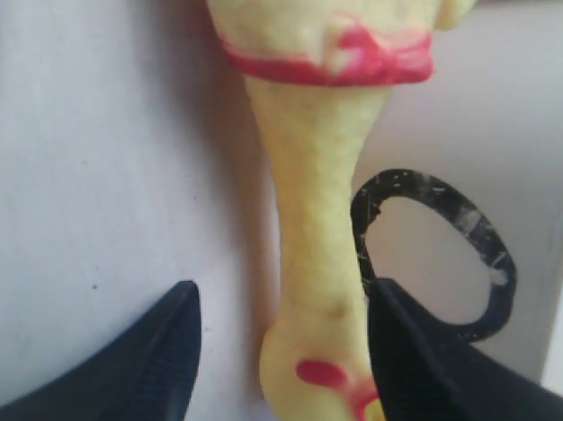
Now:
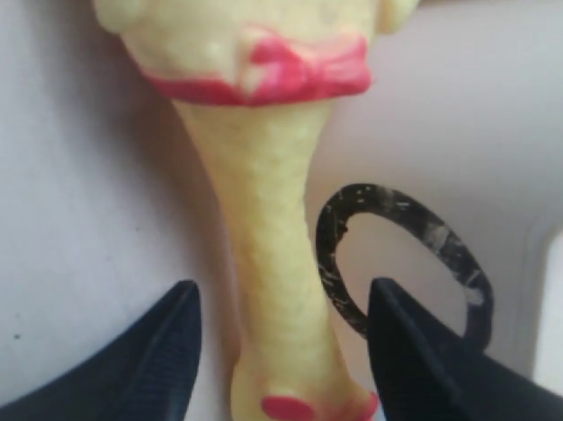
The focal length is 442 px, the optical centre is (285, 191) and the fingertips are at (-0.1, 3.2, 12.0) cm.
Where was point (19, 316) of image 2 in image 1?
[98, 269]
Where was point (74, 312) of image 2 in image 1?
[140, 270]
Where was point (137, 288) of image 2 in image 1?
[191, 252]
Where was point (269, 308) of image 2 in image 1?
[313, 277]
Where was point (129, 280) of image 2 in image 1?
[184, 245]
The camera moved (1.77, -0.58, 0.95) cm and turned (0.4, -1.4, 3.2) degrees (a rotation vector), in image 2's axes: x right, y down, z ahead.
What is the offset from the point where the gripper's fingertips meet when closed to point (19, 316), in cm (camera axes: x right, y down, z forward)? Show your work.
In image 1: (98, 269)
Lens distortion: small
With the camera's turn undone = (98, 269) rotated by (-0.4, 1.4, -3.2) degrees = (115, 281)
Shift in x = 115 - 19 = 96 px
Pixels from centre = 115 - 285 = -170 px
Depth = (focal length * move right - pixels from centre * move ahead) / shift = (442 * 1.77 - (-170) * 0.95) / 96 = (782.34 - (-161.5)) / 96 = 943.84 / 96 = 9.8 cm
Right of the camera = (x - centre x) * depth / focal length = (19 - 285) * 9.8 / 442 = -5.9 cm
Down from the camera = (y - centre y) * depth / focal length = (316 - 191) * 9.8 / 442 = 2.8 cm
Offset = (right, down, depth) - fingertips = (-5.9, 2.8, 9.8) - (-0.1, 3.2, 12.0) = (-5.8, -0.4, -2.2) cm
Would the fingertips close on that exact spot? no
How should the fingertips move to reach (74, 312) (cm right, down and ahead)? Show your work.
In image 1: (140, 270)
Lens distortion: small
With the camera's turn undone = (140, 270) rotated by (-0.4, 1.4, -3.2) degrees = (156, 280)
Shift in x = 156 - 74 = 82 px
Pixels from centre = 156 - 285 = -129 px
Depth = (focal length * move right - pixels from centre * move ahead) / shift = (442 * 1.77 - (-129) * 0.95) / 82 = (782.34 - (-122.55)) / 82 = 904.89 / 82 = 11.0 cm
Right of the camera = (x - centre x) * depth / focal length = (74 - 285) * 11.0 / 442 = -5.3 cm
Down from the camera = (y - centre y) * depth / focal length = (312 - 191) * 11.0 / 442 = 3.0 cm
Offset = (right, down, depth) - fingertips = (-5.3, 3.0, 11.0) - (-0.1, 3.2, 12.0) = (-5.2, -0.2, -1.0) cm
Would the fingertips close on that exact spot? no
